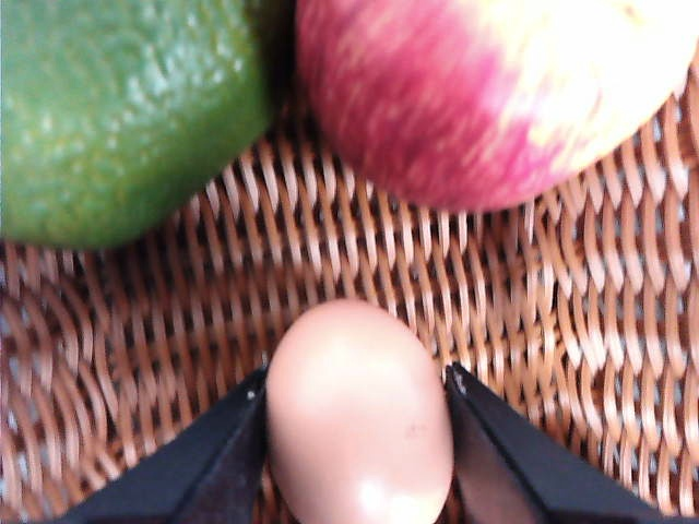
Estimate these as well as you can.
(1) From this vantage point, how far off is the red-yellow apple @ [492, 99]?
Solution: 2.8 inches, roughly.
(2) From where this photo was taken, how far away is the tan egg @ [358, 415]?
Solution: Approximately 3.8 inches.
(3) Point [144, 107] closer than the wicker basket @ [360, 251]?
Solution: Yes.
(4) What distance is the green citrus fruit @ [120, 108] from the camera at?
Solution: Its depth is about 3.2 inches.
